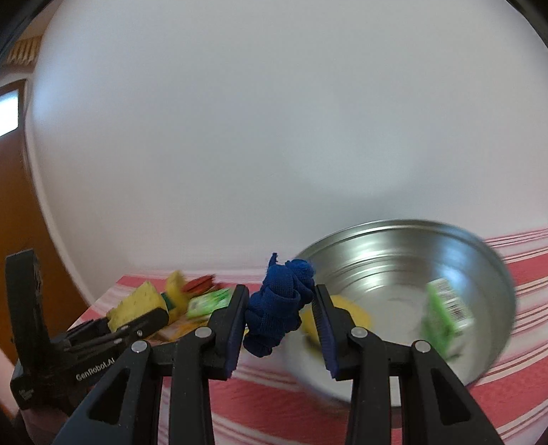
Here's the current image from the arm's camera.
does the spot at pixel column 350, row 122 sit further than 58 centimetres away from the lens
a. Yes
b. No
b

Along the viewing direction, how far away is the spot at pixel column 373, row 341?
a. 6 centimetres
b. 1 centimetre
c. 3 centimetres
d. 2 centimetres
a

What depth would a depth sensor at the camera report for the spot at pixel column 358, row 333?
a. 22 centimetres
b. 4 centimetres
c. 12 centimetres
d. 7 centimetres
d

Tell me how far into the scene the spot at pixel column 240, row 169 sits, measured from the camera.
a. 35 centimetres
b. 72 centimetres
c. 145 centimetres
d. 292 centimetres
a

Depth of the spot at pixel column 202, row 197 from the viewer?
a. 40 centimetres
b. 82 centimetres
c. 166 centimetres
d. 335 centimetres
a

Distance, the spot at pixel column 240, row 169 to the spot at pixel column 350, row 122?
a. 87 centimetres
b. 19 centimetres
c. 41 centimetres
b

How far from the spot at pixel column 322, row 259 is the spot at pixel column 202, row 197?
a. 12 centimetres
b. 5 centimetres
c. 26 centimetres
c

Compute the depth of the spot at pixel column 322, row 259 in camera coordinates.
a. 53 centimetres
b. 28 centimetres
b

